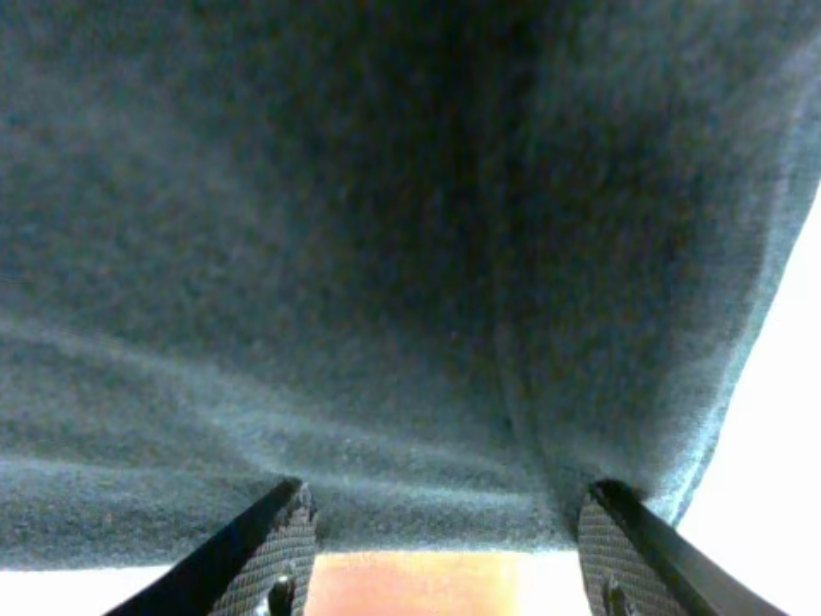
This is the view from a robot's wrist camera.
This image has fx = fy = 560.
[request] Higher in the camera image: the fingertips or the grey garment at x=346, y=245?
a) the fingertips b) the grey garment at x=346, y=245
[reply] b)
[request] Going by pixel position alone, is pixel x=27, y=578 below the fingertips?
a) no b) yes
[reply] b)
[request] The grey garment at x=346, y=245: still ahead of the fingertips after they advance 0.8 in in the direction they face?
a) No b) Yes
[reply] a)
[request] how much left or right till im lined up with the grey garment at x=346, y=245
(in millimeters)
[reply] Left by 15 mm
